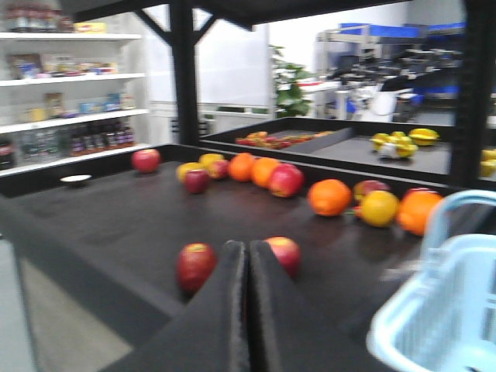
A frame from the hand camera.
Operator question: is the handle on the right of the gripper? True or false?
Answer:
True
What move in the plane perpendicular to the gripper's axis makes the tool tip face the basket at [436, 325] head-on in millimetres? Leave out the unit. Use signs: + is right and down.
Answer:
[+198, +214]
What forward advance puts the fingertips level with the basket at [436, 325] in millimetres? Leave out the unit.
Answer:
209
